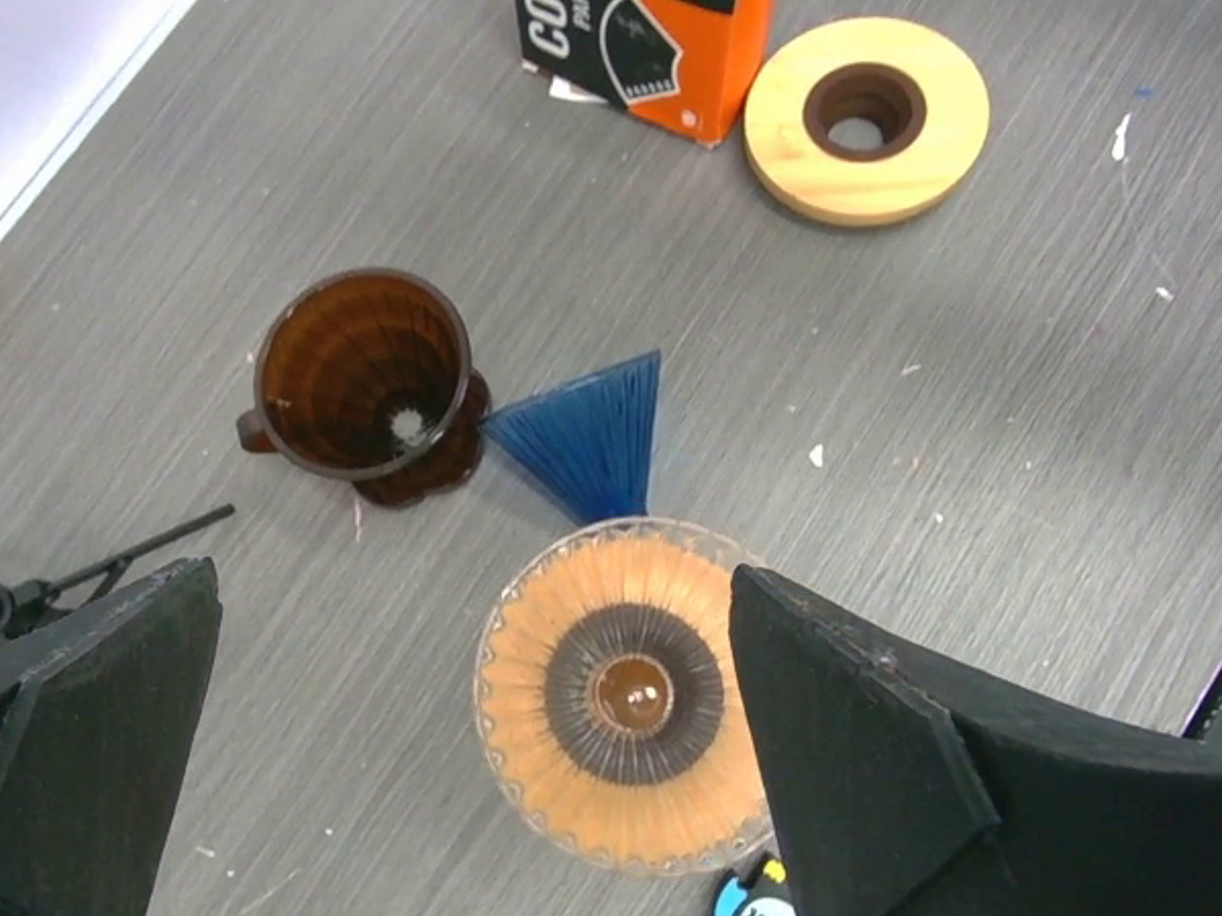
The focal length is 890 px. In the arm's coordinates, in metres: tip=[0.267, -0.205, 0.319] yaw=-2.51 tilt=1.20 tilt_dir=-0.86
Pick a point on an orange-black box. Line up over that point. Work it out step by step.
Orange-black box: at (655, 41)
Where the gripper would land: (576, 675)
Offset right in the image ≈ 0.046 m
Offset up in the image ≈ 0.322 m
Image right, in the arm's axes = (cos(yaw), sin(yaw)) = (cos(-2.51), sin(-2.51)) = (-0.807, -0.590)
Image up, in the arm's axes = (-sin(yaw), cos(yaw)) = (0.590, -0.807)
Move = offset right × image right + offset up × image up = 0.046 × (-0.807, -0.590) + 0.322 × (0.590, -0.807) = (0.153, -0.287) m
Goal = tip + move = (0.267, -0.205) + (0.153, -0.287) = (0.420, -0.492) m
Distance to move = √(0.153² + (-0.287)²) = 0.325 m
Lined up to begin with (within 0.02 m)? 0.325 ≥ 0.02, so no
